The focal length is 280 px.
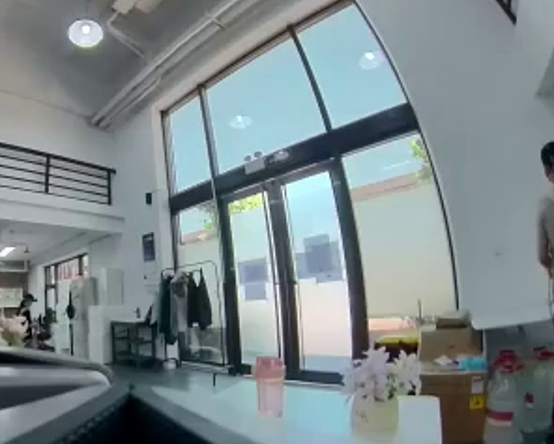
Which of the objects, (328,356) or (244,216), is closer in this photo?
(328,356)

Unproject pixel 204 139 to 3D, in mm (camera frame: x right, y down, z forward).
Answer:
(-1018, -1274, 4228)

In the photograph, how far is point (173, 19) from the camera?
3.72 metres

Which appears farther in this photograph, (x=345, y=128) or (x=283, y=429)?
(x=345, y=128)

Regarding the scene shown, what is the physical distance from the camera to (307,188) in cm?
356.3

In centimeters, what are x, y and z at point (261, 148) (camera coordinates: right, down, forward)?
(-17.3, -94.8, 381.5)

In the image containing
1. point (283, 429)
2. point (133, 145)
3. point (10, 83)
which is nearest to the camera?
point (283, 429)

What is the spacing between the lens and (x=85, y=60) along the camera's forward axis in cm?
353.3

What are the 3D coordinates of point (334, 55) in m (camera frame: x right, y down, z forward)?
(0.826, -2.002, 3.538)

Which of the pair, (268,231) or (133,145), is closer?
(268,231)

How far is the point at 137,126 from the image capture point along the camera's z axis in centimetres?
441.5

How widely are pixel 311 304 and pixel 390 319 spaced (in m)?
0.84

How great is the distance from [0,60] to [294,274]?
16.651 ft

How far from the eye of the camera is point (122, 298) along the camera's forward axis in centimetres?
404.2

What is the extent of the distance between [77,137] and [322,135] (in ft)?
12.53

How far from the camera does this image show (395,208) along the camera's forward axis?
10.259 ft

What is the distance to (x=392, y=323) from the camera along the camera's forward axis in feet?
9.62

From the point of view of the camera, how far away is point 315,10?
362.0 centimetres

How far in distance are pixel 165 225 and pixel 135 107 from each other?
228.4cm

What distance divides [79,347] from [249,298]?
3110 mm

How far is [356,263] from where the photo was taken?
10.427 ft

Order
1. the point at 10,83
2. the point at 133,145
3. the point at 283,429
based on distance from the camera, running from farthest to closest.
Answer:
the point at 133,145, the point at 10,83, the point at 283,429

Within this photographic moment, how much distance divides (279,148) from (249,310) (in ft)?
6.72
